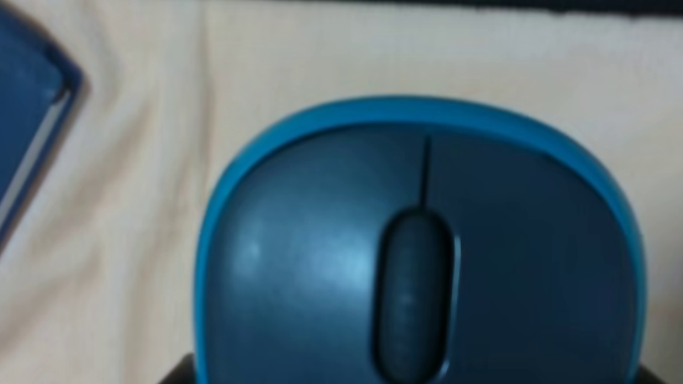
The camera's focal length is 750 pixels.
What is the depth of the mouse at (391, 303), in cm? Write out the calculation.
Real span ≈ 5.9 cm
Edge pixels: (194, 303), (645, 303)
Span in pixels = 645 - 194 = 451 px
Distance = focal length * real span / span in pixels = 750 * 5.9 / 451 = 9.8 cm
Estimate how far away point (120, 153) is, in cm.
30.2
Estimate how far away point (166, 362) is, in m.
0.321
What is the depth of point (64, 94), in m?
0.295
